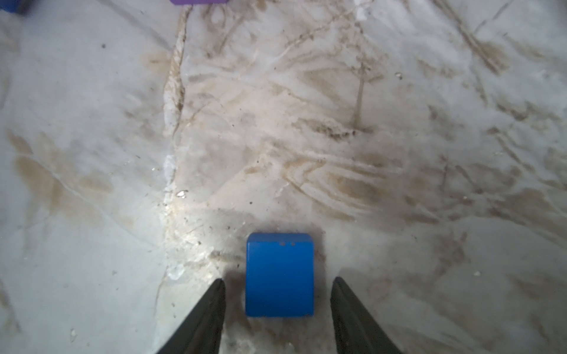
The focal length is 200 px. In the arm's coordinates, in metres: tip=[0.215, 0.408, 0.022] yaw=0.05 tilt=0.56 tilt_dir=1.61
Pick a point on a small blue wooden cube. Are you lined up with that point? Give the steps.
Small blue wooden cube: at (278, 253)
Where the gripper would land: (277, 288)
Error right in the image: about 0.001 m
Error up in the image: about 0.018 m
Image right, in the arm's axes = (cos(yaw), sin(yaw)) = (cos(0.05), sin(0.05)) = (0.999, 0.050)
Image up, in the arm's axes = (-sin(yaw), cos(yaw)) = (-0.050, 0.999)
Move = error right * image right + error up * image up = 0.001 * (0.999, 0.050) + 0.018 * (-0.050, 0.999) = (0.000, 0.018) m
Goal = tip + move = (0.215, 0.408) + (0.000, 0.018) = (0.215, 0.426) m
Distance to move = sqrt(0.000^2 + 0.018^2) = 0.018 m
Lined up (within 0.02 m)? 0.018 < 0.02, so yes
